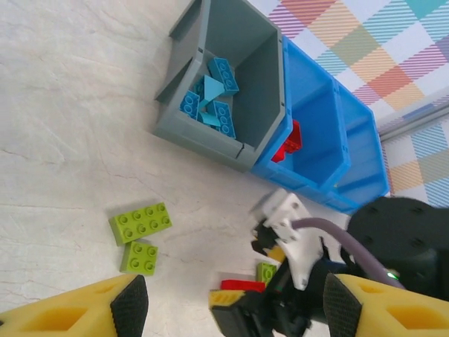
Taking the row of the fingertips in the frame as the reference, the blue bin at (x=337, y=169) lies above it.
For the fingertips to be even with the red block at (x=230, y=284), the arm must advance 212 millimetres.
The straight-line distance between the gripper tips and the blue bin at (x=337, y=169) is 442 millimetres.
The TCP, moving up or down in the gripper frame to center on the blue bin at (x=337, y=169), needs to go 129 millimetres down.
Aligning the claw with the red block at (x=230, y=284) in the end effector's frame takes 4 millimetres to the left and 215 millimetres down.
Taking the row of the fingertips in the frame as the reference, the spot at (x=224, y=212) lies above it.
